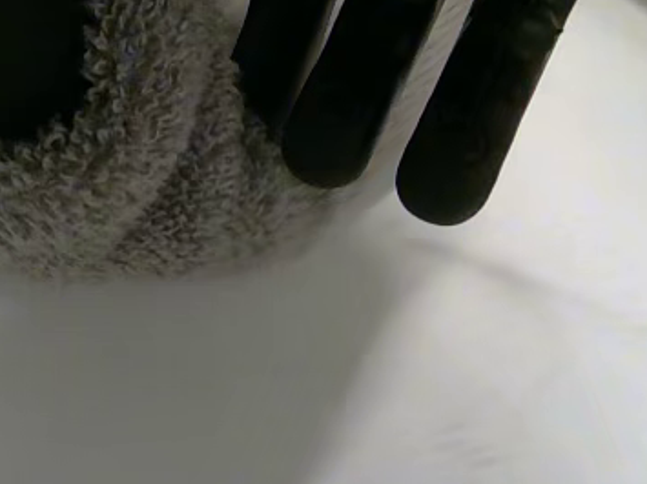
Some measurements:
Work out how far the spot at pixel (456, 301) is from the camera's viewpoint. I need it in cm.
33.2 centimeters

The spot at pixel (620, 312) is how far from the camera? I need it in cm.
37.1 centimeters

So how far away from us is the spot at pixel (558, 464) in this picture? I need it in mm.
304 millimeters

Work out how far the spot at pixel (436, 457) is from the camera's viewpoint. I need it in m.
0.282 meters

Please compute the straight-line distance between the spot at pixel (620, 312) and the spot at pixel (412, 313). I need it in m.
0.118 meters

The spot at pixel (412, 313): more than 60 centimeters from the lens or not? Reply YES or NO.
NO

